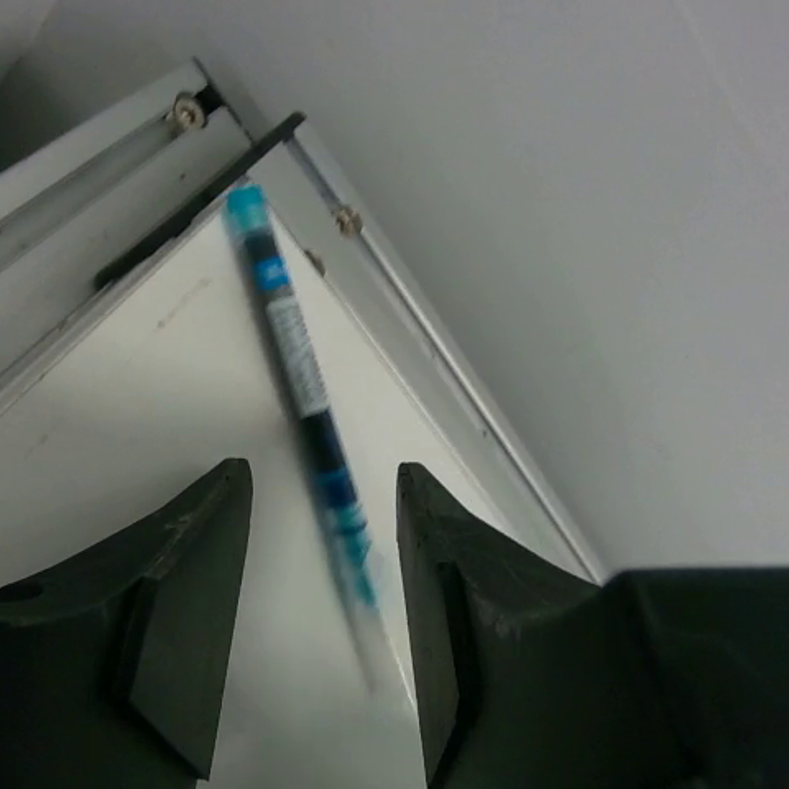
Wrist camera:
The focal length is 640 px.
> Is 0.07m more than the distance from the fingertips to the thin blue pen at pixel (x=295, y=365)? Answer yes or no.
Yes.
